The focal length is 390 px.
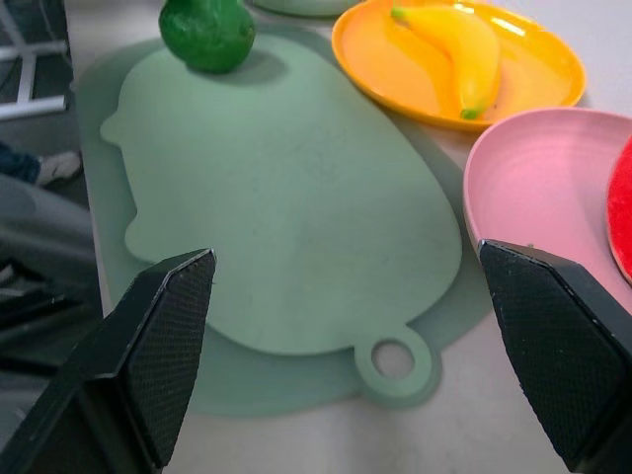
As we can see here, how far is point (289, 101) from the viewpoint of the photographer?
0.285 m

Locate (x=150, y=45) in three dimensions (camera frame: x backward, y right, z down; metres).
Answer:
(-0.324, -0.135, -0.159)

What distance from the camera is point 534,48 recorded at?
0.323 meters

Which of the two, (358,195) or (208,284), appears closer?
(208,284)

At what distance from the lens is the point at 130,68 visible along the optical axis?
0.304 metres

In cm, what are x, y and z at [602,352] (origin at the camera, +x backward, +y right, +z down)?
(-6.0, 4.5, 1.8)

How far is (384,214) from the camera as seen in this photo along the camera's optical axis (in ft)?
0.733

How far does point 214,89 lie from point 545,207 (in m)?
0.236

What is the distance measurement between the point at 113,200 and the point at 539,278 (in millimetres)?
218

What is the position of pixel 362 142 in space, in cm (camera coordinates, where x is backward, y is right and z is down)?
(-26.0, 3.4, -6.2)

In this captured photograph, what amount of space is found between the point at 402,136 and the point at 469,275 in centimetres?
11.1

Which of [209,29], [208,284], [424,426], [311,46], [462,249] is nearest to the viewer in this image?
[208,284]

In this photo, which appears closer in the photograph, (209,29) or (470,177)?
(470,177)

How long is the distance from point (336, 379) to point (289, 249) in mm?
71

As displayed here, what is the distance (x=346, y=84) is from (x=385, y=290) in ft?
0.586

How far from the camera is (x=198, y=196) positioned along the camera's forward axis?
226 millimetres

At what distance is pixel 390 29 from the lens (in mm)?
350

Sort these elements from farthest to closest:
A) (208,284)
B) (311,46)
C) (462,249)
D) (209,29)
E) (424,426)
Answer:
1. (311,46)
2. (209,29)
3. (462,249)
4. (424,426)
5. (208,284)

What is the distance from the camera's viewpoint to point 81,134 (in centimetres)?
25.7

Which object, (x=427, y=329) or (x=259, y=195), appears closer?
(x=427, y=329)

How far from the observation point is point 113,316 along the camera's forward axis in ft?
0.216

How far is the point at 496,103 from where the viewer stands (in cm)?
28.8

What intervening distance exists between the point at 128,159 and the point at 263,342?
14.9cm
